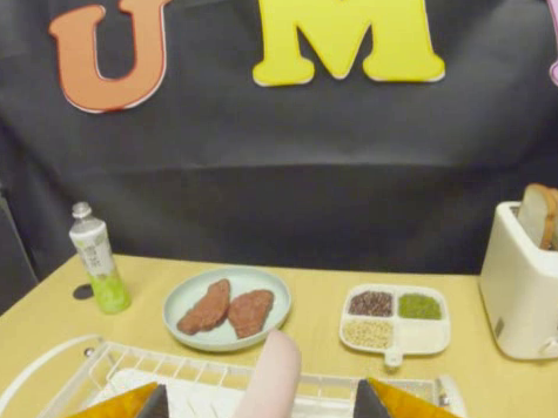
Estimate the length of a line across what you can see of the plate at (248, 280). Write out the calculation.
Real size ~ 20.2 cm
Edge pixels: (163, 309), (289, 309)
Size in the image = 289 - 163 = 126 px
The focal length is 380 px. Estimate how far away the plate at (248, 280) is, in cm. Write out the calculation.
Distance = focal length * real size / size in the image = 380 * 20.2 / 126 = 60.9 cm
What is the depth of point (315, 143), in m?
0.677
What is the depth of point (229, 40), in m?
0.608
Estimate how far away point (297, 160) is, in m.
0.699
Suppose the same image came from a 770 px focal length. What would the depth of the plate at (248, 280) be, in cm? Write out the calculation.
Distance = focal length * real size / size in the image = 770 * 20.2 / 126 = 123.4 cm
